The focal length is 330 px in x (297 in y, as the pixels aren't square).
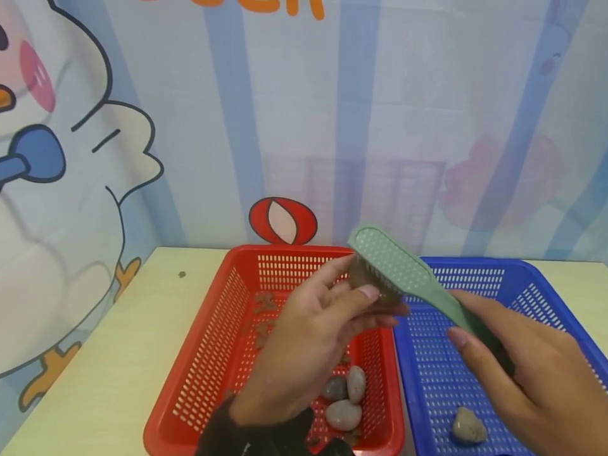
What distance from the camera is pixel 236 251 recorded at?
564 mm

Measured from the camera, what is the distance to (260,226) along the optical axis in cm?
69.5

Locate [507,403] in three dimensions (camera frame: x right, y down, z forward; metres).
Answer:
(0.127, 0.122, 0.192)

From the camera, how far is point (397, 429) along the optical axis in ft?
1.103

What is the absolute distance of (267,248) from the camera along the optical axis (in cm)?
58.7

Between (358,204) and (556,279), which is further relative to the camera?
(556,279)

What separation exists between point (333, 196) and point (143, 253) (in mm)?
400

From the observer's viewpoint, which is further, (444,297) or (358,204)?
(358,204)

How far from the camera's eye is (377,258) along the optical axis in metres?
0.269

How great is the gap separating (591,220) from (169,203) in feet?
2.784

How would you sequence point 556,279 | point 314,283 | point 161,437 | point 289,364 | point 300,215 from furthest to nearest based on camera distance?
1. point 556,279
2. point 300,215
3. point 161,437
4. point 314,283
5. point 289,364

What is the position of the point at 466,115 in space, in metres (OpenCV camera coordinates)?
(0.260, -0.200, 0.498)

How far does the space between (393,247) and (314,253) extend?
33.5 centimetres

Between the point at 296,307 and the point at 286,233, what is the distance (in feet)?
1.453

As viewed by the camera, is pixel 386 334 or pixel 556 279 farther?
pixel 556 279

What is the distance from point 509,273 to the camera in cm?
54.0

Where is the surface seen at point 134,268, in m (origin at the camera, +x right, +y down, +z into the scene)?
(-0.323, 0.086, 0.673)

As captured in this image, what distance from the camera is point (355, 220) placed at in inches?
25.67

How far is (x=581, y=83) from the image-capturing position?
449 mm

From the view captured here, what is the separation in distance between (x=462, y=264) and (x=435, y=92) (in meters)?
0.321

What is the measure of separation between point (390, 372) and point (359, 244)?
0.715 ft

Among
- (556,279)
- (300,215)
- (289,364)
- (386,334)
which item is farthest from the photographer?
(556,279)

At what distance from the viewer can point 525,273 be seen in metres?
0.526
